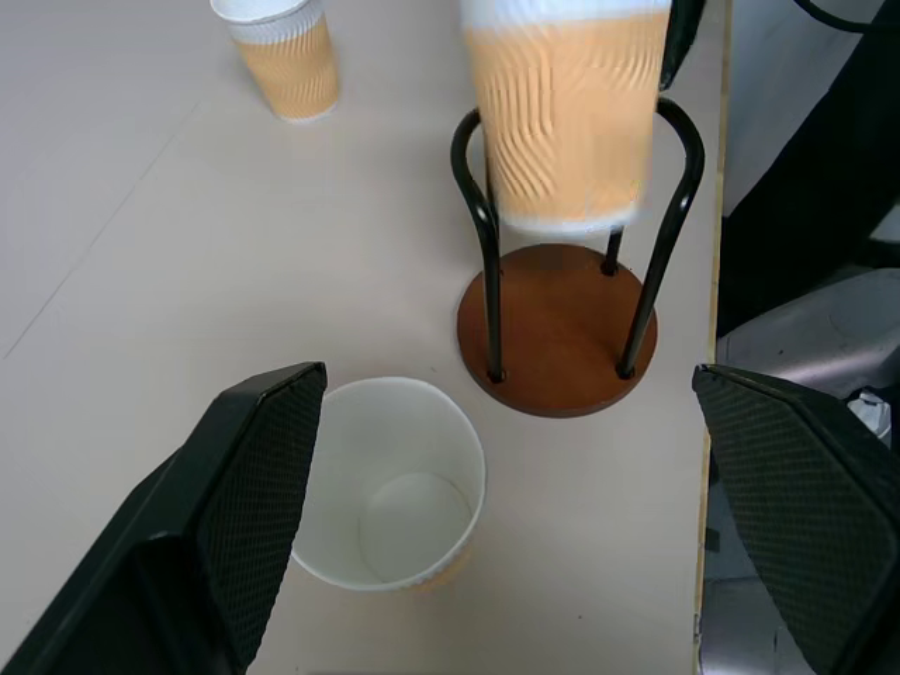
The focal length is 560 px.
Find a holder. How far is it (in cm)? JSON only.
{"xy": [544, 350], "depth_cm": 28.6}
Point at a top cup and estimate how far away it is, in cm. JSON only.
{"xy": [564, 69], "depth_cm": 15.1}
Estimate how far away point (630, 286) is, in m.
0.300
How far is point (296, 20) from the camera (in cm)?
35.2
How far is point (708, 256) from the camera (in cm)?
31.3
